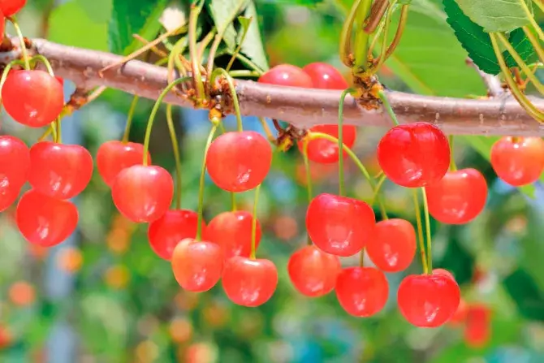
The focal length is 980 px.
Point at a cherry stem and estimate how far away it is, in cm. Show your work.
Pixel: (203, 182)
Edge pixels: (196, 239), (212, 121)
Size in pixels = √((212 - 196)² + (239 - 121)²) = 119 px
Actual size ≈ 4.1 cm
Distance = focal length · actual size / size in pixels = 980 · 4.1 / 119 = 33.8 cm
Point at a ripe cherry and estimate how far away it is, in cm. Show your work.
Pixel: (414, 154)
Edge pixels: (377, 156), (449, 153)
Size in pixels = √((449 - 377)² + (156 - 153)²) = 72 px
Actual size ≈ 2.2 cm
Distance = focal length · actual size / size in pixels = 980 · 2.2 / 72 = 29.9 cm
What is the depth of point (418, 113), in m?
0.333
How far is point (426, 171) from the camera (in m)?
0.303
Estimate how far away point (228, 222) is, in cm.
36.5
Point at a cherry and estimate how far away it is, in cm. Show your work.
Pixel: (339, 224)
Edge pixels: (306, 213), (372, 234)
Size in pixels = √((372 - 306)² + (234 - 213)²) = 69 px
Actual size ≈ 2.2 cm
Distance = focal length · actual size / size in pixels = 980 · 2.2 / 69 = 31.2 cm
